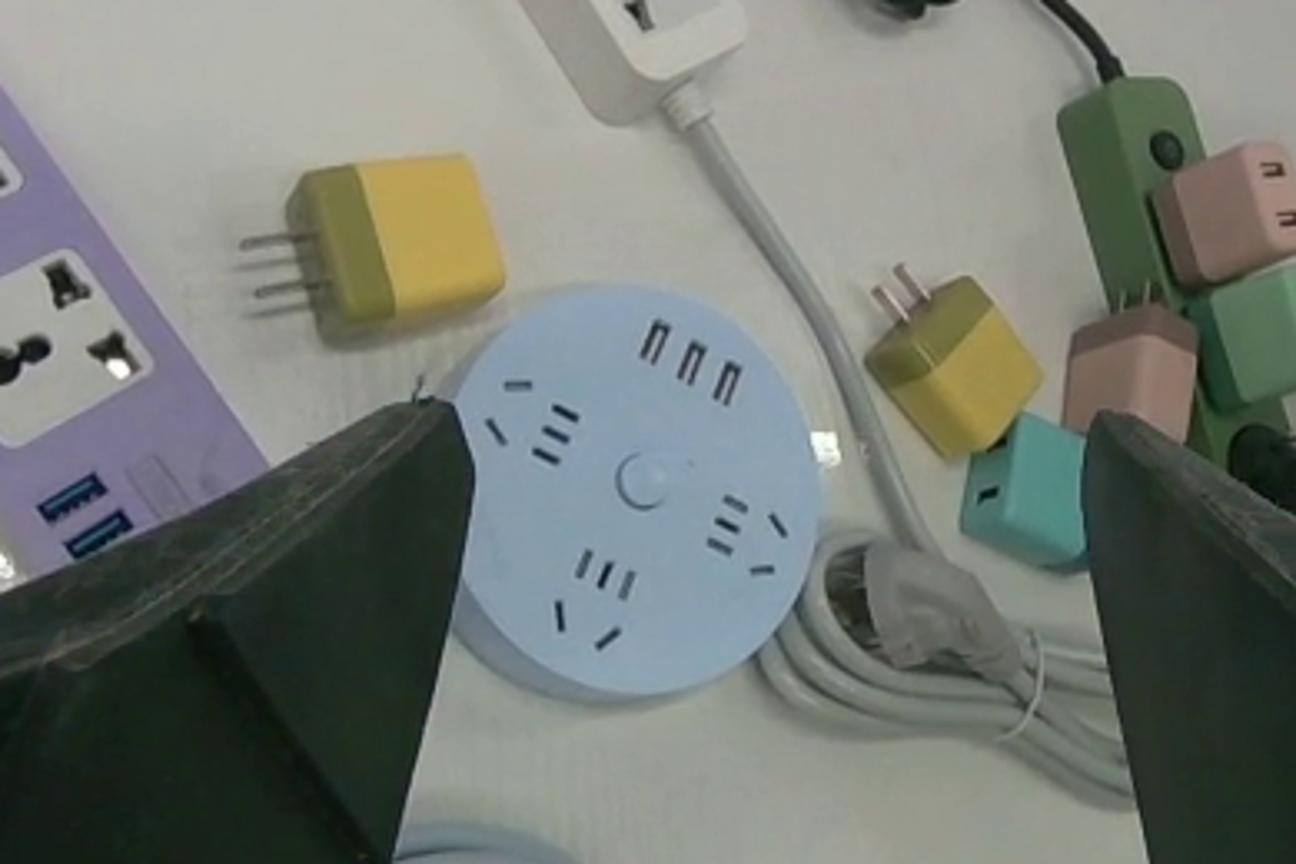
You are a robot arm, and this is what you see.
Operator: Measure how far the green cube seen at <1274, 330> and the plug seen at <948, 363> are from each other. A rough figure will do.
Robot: 11 centimeters.
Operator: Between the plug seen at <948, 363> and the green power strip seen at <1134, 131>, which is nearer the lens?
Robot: The plug.
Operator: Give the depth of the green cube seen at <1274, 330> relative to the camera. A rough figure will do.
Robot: 43 centimeters.
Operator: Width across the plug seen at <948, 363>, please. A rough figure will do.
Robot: 6 centimeters.
